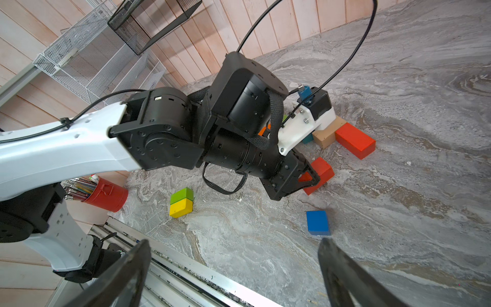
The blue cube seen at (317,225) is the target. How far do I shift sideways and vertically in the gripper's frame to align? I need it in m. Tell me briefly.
Go 0.13 meters right and 0.14 meters down.

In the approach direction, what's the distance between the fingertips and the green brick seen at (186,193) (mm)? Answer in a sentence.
Along the gripper's pointing direction, the green brick seen at (186,193) lies ahead of the fingertips by 313 millimeters.

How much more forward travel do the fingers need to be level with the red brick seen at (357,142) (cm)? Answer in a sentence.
Moving straight along its axis, the tool tip reaches the level of the red brick seen at (357,142) after 22 centimeters.

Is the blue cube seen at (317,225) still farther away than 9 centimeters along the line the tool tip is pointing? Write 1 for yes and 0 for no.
1

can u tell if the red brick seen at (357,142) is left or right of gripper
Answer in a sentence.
To line up with the red brick seen at (357,142), the gripper must shift right.

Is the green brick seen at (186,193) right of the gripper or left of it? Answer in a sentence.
The green brick seen at (186,193) is positioned to the gripper's left.

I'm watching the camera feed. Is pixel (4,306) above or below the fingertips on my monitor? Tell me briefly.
Pixel (4,306) appears below the fingertips in the image.

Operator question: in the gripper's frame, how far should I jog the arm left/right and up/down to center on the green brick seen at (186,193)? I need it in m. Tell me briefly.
Shift 0.14 meters left and 0.22 meters down.

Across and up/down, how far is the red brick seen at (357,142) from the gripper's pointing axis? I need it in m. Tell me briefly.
The gripper should go 0.22 meters right and 0.04 meters down.

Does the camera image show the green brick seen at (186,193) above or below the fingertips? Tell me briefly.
In the camera image, the green brick seen at (186,193) is above the fingertips.

